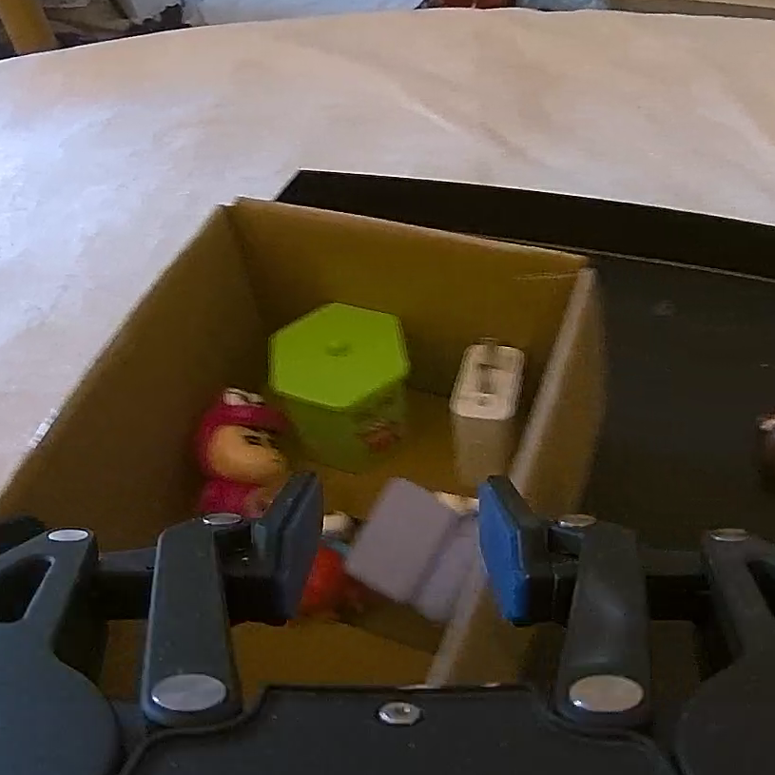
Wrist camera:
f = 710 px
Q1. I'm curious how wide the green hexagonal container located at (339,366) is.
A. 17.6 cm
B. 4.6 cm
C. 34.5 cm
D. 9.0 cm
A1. B

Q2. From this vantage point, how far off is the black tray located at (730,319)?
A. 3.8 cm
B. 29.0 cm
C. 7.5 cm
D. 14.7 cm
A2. B

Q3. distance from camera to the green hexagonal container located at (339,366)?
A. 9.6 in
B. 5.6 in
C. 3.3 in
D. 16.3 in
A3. A

